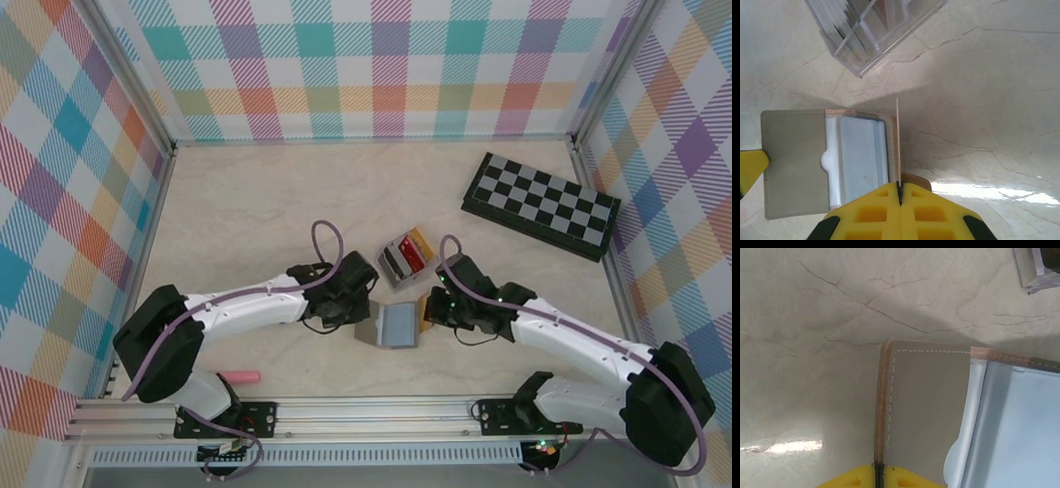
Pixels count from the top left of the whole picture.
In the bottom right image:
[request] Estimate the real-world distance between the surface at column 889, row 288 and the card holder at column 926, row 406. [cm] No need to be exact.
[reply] 5
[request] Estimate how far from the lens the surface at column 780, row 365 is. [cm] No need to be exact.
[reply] 12
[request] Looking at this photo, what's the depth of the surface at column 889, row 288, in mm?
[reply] 129
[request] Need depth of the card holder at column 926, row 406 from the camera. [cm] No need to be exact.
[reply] 13
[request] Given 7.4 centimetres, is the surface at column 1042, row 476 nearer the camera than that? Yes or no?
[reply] No
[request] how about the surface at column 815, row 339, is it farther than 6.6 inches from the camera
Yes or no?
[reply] No
